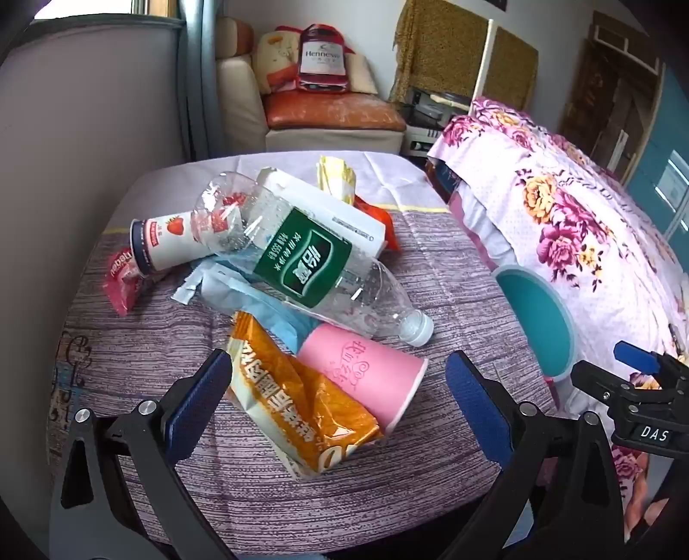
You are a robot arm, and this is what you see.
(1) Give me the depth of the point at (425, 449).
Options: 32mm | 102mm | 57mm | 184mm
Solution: 184mm
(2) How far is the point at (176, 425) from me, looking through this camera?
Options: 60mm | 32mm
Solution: 60mm
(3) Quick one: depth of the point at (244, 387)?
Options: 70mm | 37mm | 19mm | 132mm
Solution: 132mm
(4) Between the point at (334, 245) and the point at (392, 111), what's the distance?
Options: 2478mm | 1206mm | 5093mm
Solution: 1206mm
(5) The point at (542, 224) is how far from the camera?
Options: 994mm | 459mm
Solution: 459mm
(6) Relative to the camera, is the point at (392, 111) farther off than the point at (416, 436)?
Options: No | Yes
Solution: Yes
